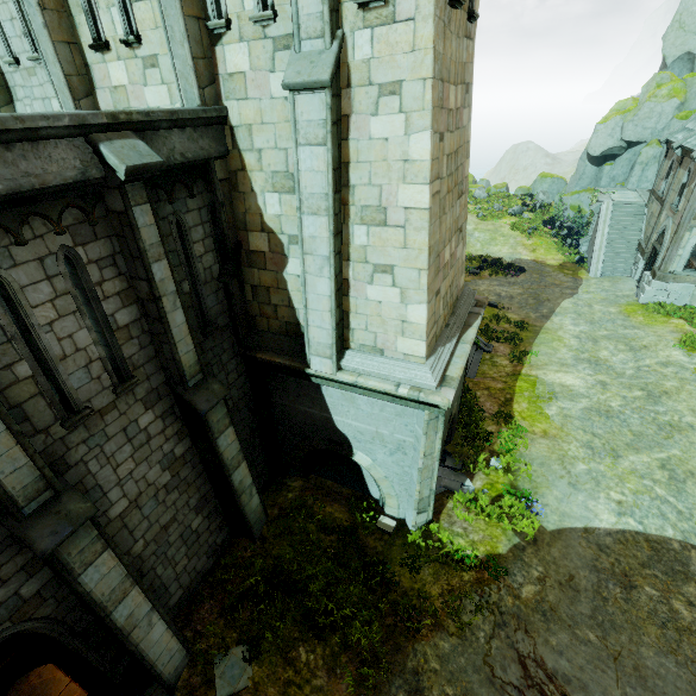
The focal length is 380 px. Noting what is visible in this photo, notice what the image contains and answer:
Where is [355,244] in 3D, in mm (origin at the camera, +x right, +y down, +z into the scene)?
(128, -2042, 7596)

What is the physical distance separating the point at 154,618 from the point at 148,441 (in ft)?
11.2

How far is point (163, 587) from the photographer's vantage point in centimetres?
834

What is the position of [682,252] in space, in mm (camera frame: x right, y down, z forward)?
(17398, -4945, 20499)

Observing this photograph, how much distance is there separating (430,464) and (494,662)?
4.26 meters

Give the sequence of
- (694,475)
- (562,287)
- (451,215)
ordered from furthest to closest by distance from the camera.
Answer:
(562,287) > (694,475) > (451,215)

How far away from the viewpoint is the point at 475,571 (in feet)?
31.2

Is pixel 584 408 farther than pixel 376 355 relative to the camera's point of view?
Yes

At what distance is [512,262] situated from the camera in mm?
28913

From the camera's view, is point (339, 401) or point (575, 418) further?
point (575, 418)

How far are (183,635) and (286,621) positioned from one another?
235cm

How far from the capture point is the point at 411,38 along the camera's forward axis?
5831 millimetres

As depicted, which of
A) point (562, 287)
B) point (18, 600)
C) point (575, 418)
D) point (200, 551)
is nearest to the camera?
point (18, 600)

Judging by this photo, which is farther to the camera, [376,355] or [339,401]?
[339,401]

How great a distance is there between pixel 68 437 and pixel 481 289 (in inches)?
930

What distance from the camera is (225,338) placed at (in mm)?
9194

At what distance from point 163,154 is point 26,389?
4.38 meters

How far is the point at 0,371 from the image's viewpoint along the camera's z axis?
201 inches

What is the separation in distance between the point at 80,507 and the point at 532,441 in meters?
12.8

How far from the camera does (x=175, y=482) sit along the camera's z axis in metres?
8.29

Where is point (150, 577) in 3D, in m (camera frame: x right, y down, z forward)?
(-4.27, 4.96, 7.97)

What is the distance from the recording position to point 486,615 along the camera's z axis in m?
8.77

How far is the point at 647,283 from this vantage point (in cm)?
2175
